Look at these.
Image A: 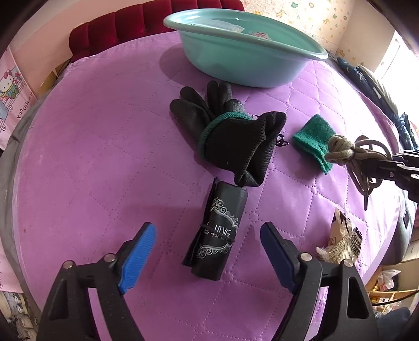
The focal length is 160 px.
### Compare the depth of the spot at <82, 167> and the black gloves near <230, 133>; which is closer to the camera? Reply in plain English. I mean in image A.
For the spot at <82, 167> versus the black gloves near <230, 133>, closer to the camera is the black gloves near <230, 133>.

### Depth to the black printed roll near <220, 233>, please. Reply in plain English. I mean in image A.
Along the camera's viewing axis, the black printed roll near <220, 233> is 11.0 centimeters out.

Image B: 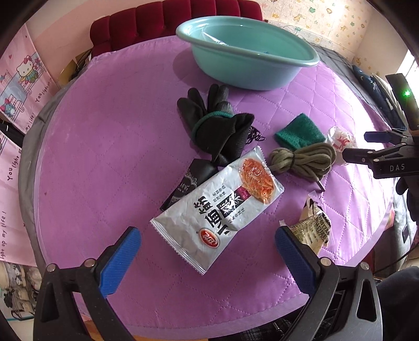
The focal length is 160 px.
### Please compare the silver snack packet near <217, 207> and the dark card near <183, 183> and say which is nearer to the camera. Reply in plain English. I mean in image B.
Of the silver snack packet near <217, 207> and the dark card near <183, 183>, the shallower in depth is the silver snack packet.

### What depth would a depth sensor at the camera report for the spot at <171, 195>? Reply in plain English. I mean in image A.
Seen from the camera, the spot at <171, 195> lies at a depth of 14.3 centimeters.

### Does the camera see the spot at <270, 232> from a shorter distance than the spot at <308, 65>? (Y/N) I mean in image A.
Y

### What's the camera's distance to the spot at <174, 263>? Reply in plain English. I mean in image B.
The depth of the spot at <174, 263> is 15.7 centimeters.

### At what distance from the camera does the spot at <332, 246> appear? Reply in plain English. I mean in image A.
The spot at <332, 246> appears at a camera distance of 11.0 centimeters.

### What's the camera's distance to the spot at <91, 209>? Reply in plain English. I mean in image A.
The depth of the spot at <91, 209> is 13.1 centimeters.

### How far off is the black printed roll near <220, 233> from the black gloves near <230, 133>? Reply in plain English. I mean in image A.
The real-world distance between the black gloves near <230, 133> and the black printed roll near <220, 233> is approximately 7.3 centimeters.

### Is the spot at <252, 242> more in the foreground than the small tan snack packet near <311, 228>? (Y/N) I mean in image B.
N

